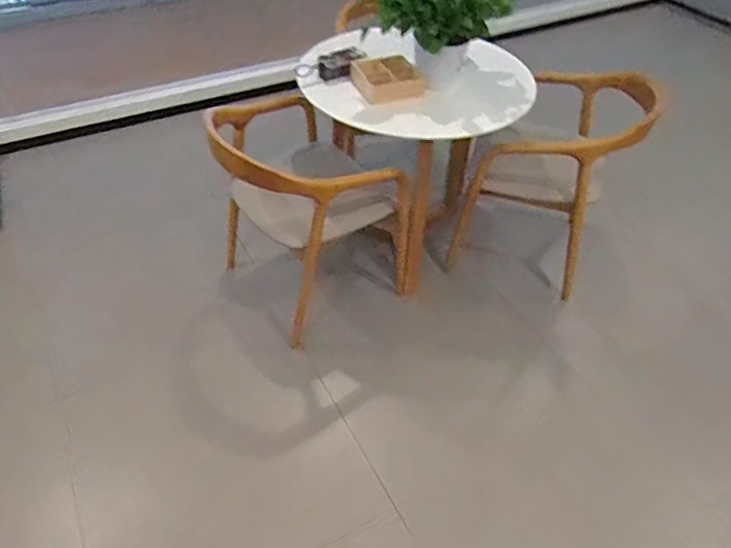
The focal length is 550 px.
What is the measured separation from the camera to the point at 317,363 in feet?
6.37

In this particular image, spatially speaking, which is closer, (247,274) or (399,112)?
(399,112)

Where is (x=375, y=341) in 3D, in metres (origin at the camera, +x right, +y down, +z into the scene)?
(0.040, 0.267, 2.181)

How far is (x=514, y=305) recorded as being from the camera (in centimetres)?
211.4

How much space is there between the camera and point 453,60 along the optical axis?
64.36 inches

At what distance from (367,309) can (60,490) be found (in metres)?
1.21

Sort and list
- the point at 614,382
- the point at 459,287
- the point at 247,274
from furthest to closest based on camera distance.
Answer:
the point at 459,287 → the point at 247,274 → the point at 614,382

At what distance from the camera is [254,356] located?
1951mm

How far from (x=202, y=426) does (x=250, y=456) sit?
0.705 ft

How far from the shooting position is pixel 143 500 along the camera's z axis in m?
1.62

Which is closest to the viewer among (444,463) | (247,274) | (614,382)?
(444,463)

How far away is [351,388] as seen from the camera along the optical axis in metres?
1.84

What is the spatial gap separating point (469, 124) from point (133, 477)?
1.51m

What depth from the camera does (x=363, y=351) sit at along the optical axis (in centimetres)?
218.2

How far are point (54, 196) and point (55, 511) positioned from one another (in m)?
1.36

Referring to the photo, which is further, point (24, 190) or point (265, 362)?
point (24, 190)

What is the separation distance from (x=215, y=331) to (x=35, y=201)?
1.08 m

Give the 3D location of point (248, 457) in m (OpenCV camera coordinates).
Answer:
(-0.369, 0.578, 1.724)

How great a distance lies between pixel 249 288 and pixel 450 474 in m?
0.99

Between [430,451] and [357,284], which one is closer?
[430,451]

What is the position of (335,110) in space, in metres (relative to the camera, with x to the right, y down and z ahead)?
(-0.094, -0.505, 1.660)

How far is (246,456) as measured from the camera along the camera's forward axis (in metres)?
1.73

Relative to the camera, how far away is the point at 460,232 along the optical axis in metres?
2.29
